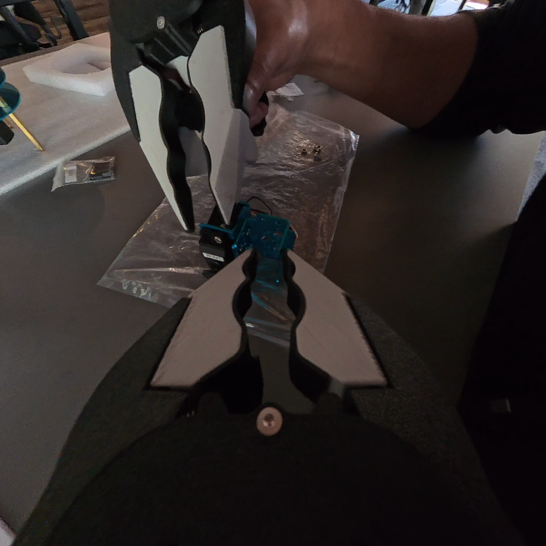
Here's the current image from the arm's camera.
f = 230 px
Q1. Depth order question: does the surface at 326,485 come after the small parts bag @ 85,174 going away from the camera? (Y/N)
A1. N

